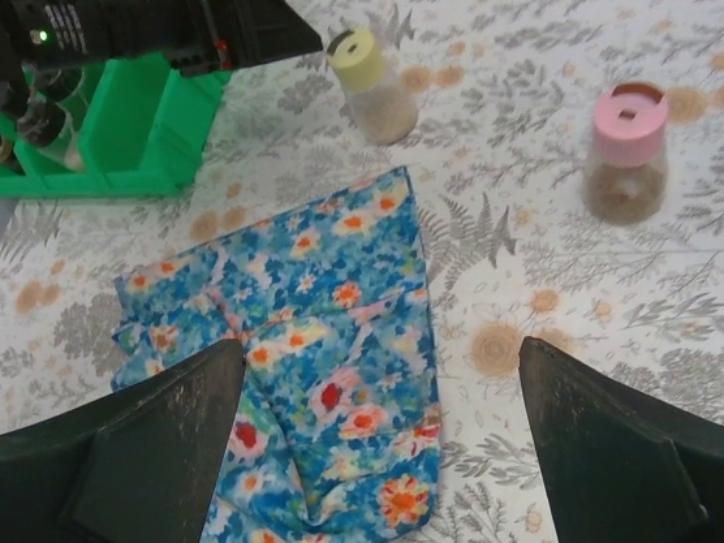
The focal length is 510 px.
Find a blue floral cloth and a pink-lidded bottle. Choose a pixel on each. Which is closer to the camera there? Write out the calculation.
Blue floral cloth: at (330, 472), depth ~ 42.6 cm
Pink-lidded bottle: at (625, 179), depth ~ 36.7 cm
Comparison: 36.7 < 42.6
Closer to the camera: pink-lidded bottle
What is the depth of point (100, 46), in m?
0.338
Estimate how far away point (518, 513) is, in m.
0.370
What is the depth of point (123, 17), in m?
0.337
